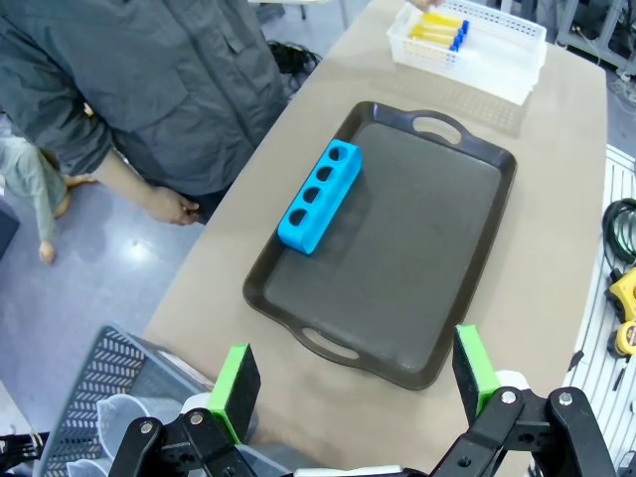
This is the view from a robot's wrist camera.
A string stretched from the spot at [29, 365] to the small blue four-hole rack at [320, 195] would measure 214.5cm.
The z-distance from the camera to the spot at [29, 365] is 153.7cm.
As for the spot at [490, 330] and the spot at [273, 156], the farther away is the spot at [273, 156].
